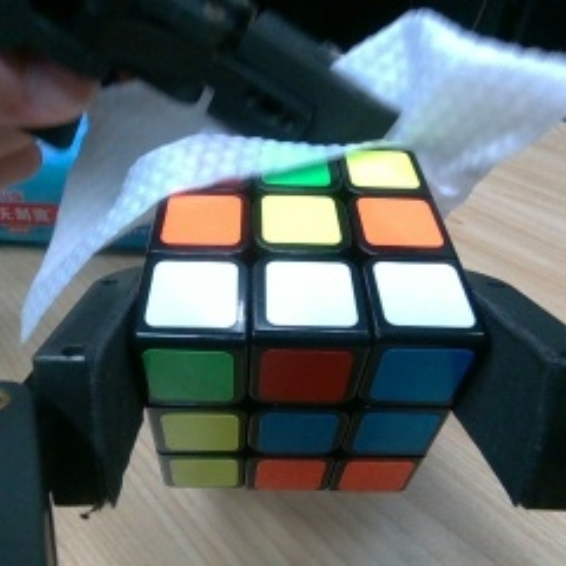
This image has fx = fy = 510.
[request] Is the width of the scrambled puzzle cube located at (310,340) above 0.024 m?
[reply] Yes
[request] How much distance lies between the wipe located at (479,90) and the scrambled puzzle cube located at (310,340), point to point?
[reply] 0.077 m
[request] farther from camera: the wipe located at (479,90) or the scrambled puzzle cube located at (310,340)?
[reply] The wipe
